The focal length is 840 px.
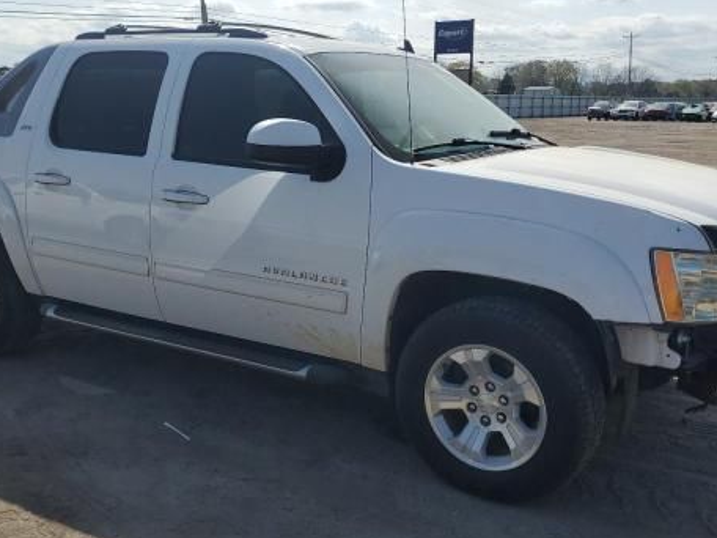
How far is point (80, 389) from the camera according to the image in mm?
4833

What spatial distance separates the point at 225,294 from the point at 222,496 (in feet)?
3.22

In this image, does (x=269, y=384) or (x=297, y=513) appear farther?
(x=269, y=384)

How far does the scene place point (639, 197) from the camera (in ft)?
10.8

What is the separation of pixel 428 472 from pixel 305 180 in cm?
145

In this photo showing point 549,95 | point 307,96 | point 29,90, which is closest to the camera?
point 307,96

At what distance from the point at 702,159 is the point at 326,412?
21.8m

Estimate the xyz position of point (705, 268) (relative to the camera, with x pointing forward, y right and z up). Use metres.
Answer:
(3.13, 1.28, 0.00)

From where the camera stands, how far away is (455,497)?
11.9 feet

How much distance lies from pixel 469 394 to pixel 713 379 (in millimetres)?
957

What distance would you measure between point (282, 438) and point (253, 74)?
1.82 metres

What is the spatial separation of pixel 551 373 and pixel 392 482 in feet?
3.08

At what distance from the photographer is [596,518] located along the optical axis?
11.5ft

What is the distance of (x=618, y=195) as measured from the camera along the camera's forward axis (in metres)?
3.28

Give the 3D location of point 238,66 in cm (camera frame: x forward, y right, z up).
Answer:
(420, -60, 101)

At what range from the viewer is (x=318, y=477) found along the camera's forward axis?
3.83 meters

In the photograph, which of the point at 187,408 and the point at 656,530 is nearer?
the point at 656,530

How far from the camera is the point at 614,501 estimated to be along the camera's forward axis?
3646 millimetres

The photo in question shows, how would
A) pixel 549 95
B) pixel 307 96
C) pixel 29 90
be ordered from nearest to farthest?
pixel 307 96 < pixel 29 90 < pixel 549 95

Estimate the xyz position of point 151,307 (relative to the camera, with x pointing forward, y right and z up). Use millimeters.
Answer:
(4448, -1098, -204)

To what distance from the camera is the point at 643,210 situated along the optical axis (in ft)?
10.4

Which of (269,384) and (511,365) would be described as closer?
(511,365)

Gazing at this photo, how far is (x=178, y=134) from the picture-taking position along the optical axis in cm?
423
